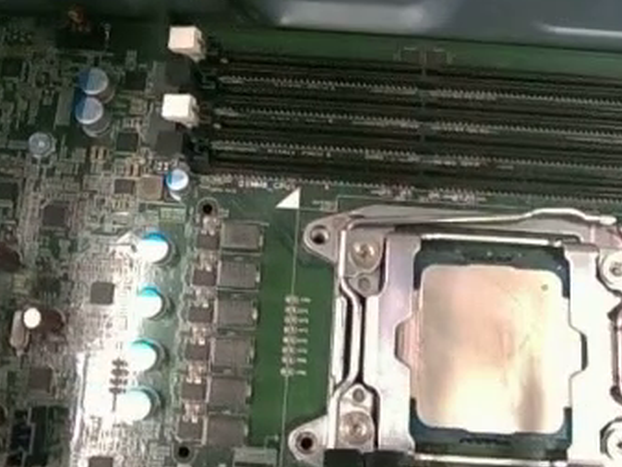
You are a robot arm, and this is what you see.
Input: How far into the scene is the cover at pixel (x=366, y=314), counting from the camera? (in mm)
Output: 198 mm
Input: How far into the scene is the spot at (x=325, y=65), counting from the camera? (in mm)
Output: 213 mm
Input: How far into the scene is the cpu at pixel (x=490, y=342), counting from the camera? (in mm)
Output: 194 mm
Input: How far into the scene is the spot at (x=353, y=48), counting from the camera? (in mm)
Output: 216 mm
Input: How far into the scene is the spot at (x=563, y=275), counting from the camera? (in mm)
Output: 200 mm
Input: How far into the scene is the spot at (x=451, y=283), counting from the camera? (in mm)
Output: 197 mm
